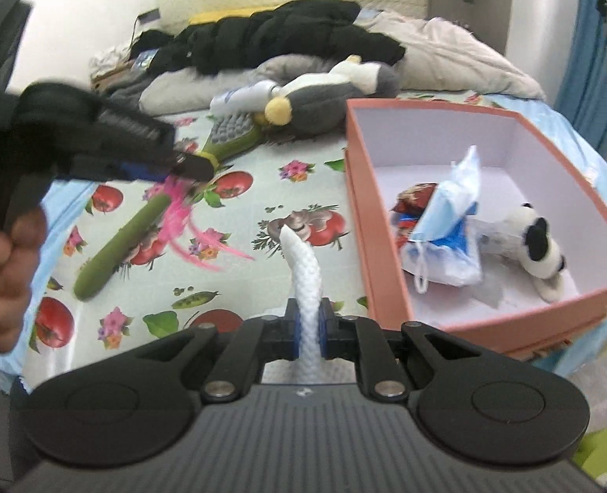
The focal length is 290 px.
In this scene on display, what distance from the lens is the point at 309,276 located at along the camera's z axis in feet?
0.461

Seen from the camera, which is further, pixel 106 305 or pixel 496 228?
pixel 106 305

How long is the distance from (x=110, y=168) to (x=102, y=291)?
25.1cm

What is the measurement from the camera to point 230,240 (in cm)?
38.3

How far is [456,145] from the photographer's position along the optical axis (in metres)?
0.417

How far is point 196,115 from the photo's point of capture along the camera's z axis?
64.4 centimetres

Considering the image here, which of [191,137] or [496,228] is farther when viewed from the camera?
[191,137]

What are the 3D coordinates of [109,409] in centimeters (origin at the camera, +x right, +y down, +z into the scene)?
(-4.0, 3.4, 4.3)

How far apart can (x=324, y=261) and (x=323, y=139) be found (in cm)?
28.2

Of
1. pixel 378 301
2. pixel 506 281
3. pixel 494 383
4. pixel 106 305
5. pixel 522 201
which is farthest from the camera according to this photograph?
pixel 522 201

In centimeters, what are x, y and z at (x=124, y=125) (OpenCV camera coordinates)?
(-8.1, -5.4, 10.4)

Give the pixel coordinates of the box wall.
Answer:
(364, 211)

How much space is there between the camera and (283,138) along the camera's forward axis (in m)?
0.539

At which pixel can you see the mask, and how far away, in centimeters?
(449, 213), 23.3 centimeters

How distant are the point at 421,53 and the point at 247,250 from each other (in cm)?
71.8

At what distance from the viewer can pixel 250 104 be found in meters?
0.487

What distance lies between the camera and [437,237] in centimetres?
25.2

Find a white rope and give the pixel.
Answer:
[305,268]

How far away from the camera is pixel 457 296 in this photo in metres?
0.293

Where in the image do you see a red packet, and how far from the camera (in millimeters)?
(414, 197), 335 millimeters

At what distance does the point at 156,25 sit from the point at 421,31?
1.760m
